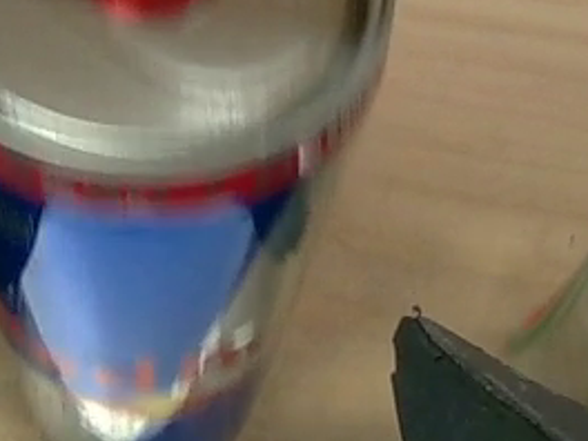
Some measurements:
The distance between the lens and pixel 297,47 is 86 millimeters.
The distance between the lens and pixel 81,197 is 82 millimeters.
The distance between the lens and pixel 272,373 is 210 millimeters.
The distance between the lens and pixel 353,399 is 210 millimeters.
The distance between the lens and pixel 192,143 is 79 millimeters.
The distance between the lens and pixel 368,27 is 88 millimeters.
